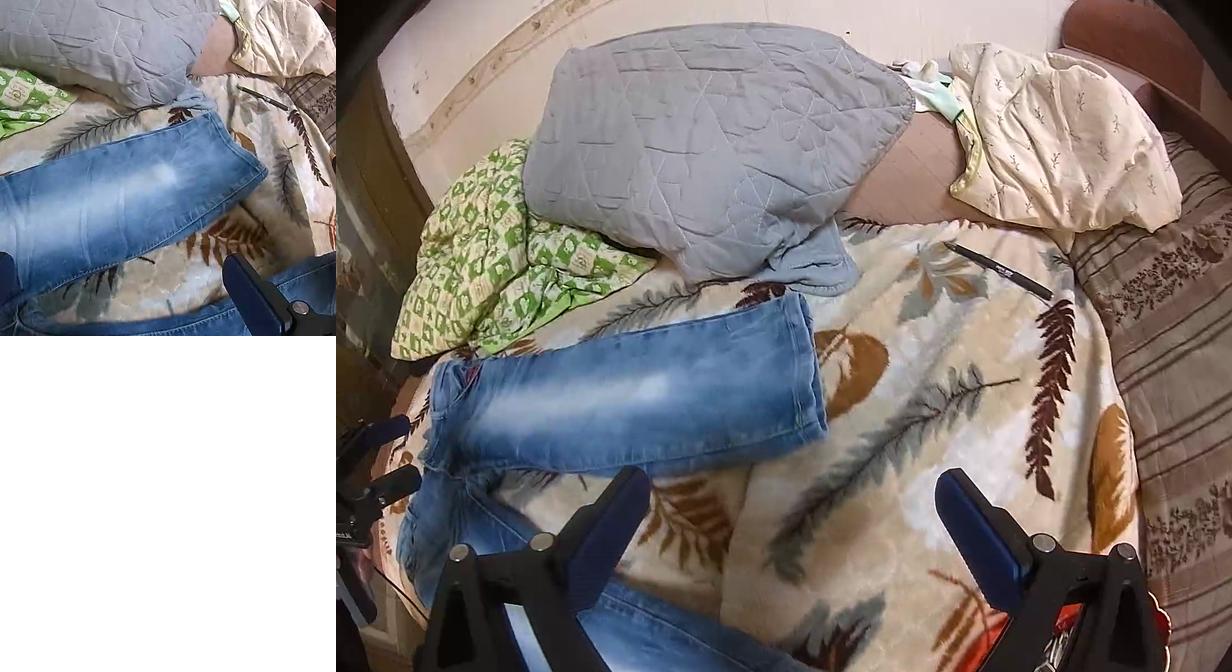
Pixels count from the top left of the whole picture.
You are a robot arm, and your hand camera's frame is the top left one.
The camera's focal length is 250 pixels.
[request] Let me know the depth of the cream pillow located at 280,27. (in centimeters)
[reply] It's roughly 59.5 cm from the lens.
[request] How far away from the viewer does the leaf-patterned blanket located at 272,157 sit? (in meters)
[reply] Close to 0.456 m.
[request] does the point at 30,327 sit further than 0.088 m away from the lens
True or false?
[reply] True.
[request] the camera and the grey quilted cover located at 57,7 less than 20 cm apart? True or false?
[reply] False.
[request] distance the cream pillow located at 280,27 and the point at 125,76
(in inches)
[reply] It's about 21.1 in.
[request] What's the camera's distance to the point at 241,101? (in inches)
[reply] About 22.6 in.
